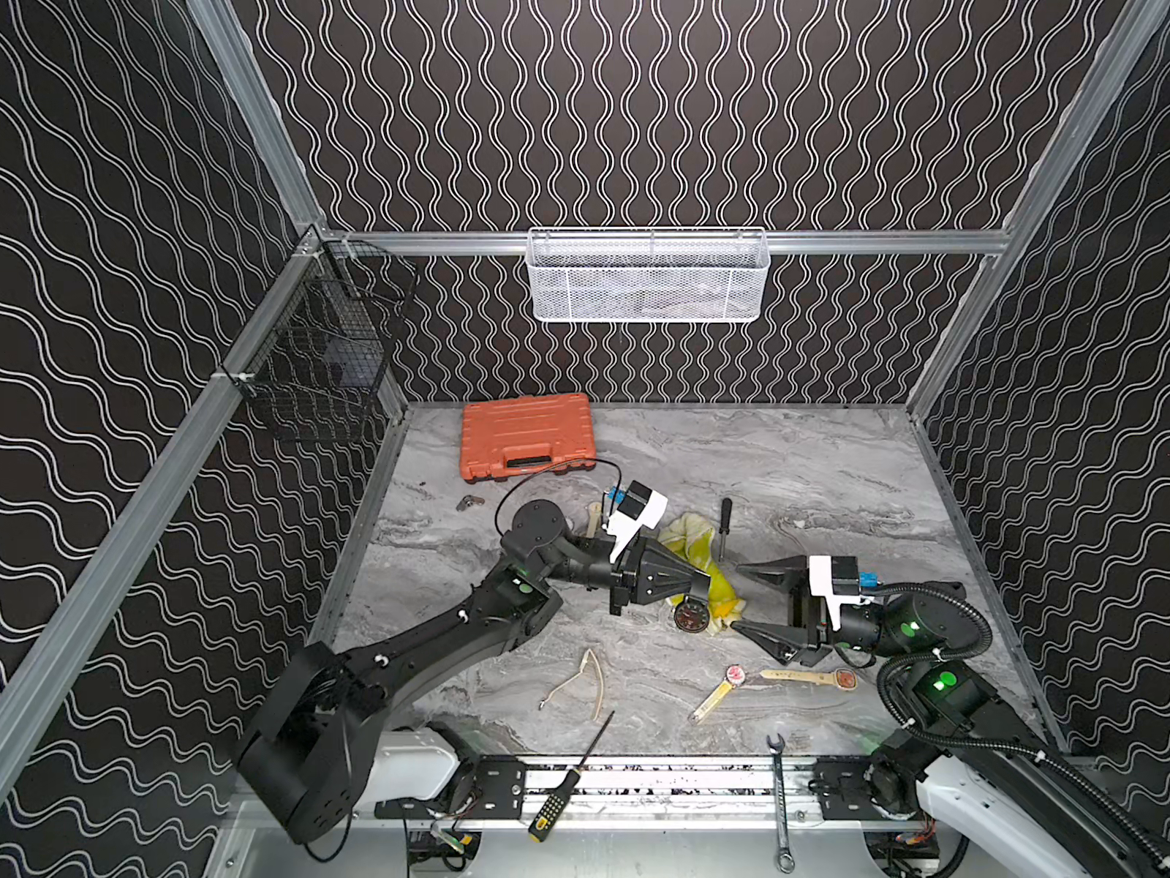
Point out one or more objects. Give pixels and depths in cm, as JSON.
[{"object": "orange strap watch", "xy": [842, 680], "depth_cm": 84.6}, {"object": "black yellow screwdriver", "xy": [550, 813], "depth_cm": 72.2}, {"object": "black wire basket", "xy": [315, 363], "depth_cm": 96.0}, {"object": "yellow strap red dial watch", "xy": [735, 675], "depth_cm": 85.7}]
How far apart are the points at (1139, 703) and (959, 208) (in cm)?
78.2
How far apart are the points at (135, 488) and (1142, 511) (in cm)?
120.6
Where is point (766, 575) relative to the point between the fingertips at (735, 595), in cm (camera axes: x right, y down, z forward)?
4.4, -1.6, 3.1
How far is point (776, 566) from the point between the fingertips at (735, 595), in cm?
5.8
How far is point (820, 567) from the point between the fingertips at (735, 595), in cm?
11.5
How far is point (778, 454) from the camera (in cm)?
115.4
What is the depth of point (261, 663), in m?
0.82
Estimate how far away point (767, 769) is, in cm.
79.4
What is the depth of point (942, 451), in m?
1.19
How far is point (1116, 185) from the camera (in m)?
0.76
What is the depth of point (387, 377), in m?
1.18
